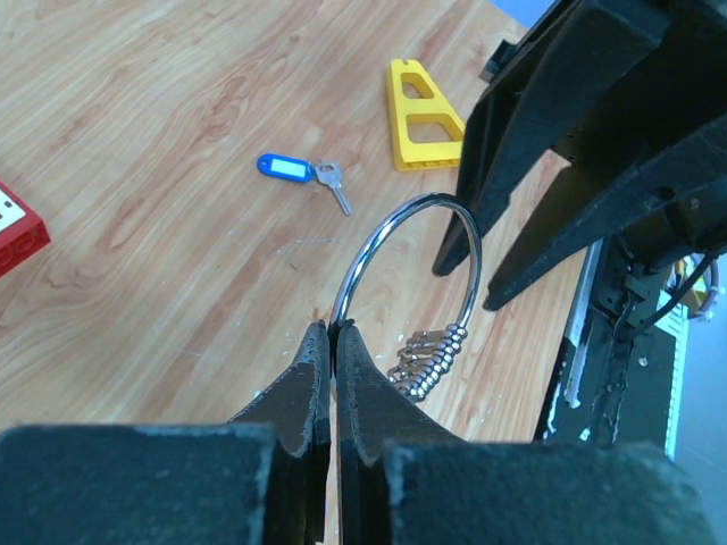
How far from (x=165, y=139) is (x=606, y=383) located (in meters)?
0.44

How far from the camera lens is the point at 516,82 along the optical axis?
0.621 ft

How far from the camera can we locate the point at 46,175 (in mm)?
344

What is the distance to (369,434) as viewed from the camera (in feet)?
0.24

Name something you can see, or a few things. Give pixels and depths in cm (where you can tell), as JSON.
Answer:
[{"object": "keyring", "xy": [428, 199]}, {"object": "blue tag", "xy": [286, 169], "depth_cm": 41.5}]

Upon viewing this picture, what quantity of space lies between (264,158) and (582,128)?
11.00 inches

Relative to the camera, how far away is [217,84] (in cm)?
43.2

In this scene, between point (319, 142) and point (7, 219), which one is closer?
point (7, 219)

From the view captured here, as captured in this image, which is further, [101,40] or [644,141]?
[101,40]

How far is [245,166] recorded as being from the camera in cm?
40.9

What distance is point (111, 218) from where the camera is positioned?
350 millimetres

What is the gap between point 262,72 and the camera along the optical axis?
45.7cm

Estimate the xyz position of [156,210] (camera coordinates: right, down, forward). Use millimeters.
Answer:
(-158, -47, 365)

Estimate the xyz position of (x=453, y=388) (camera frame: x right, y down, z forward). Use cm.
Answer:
(7.2, 9.4, 39.8)

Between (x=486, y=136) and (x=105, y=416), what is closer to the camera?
(x=486, y=136)

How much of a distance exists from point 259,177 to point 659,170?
312mm

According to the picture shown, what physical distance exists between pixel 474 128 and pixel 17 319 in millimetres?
298

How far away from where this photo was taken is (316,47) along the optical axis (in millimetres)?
494
